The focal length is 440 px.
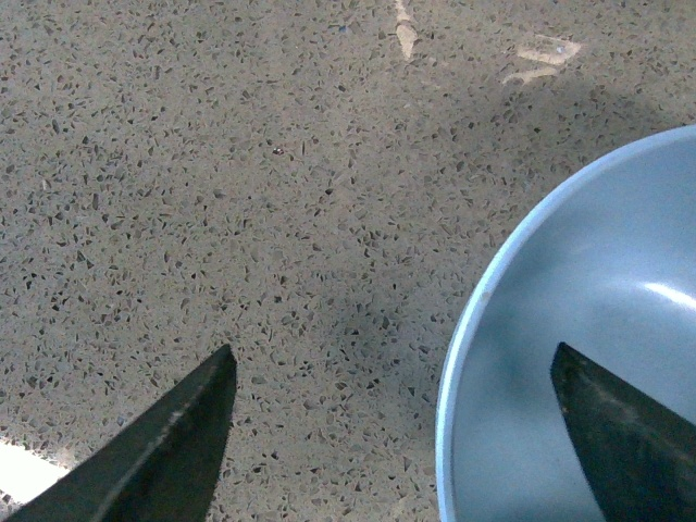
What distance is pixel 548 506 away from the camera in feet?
0.395

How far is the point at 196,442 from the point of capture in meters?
0.078

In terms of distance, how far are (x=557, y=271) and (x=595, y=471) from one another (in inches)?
2.29

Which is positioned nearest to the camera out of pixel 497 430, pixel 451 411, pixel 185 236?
pixel 451 411

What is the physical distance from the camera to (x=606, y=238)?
11.9 centimetres

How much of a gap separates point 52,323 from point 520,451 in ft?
0.491

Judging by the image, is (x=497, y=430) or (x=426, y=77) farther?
(x=426, y=77)

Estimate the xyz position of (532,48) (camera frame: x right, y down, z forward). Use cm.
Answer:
(6.8, -8.1, 15.9)

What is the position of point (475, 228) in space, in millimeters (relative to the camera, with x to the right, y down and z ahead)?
(43, -13, 146)

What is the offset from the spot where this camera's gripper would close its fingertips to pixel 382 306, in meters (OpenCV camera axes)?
(0.002, -0.009, 0.039)

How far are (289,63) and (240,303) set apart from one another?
88 mm

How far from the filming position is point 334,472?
13.2 centimetres

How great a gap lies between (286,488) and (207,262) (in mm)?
75

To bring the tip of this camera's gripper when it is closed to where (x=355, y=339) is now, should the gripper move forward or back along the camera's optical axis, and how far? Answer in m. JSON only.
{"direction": "forward", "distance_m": 0.037}

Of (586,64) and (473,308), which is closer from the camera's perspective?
(473,308)

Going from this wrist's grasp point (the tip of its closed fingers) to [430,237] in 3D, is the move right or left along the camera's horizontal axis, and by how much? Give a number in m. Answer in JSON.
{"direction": "right", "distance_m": 0.019}

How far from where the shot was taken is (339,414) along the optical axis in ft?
0.442

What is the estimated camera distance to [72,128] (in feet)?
0.494

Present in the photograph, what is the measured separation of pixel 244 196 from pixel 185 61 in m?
0.057

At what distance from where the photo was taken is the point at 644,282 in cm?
13.0

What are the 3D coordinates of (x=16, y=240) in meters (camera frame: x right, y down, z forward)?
(-0.110, -0.009, 0.143)

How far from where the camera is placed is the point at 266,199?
14.6 centimetres

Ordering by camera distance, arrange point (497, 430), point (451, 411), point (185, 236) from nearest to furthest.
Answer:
point (451, 411)
point (497, 430)
point (185, 236)

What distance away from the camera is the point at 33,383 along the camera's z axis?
135 mm

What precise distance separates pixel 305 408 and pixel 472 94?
0.402 ft

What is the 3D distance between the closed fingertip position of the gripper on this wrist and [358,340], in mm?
37

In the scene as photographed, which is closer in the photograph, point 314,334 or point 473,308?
point 473,308
